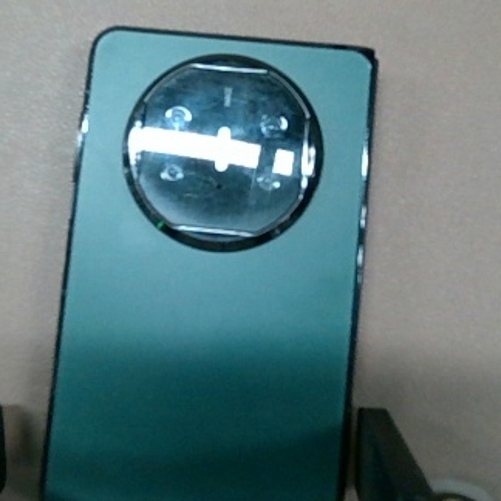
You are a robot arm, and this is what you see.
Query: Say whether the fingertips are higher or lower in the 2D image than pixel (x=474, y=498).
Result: higher
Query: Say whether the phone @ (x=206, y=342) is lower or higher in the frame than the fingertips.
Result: higher
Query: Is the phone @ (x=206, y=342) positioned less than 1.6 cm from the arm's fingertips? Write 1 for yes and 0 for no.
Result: 0
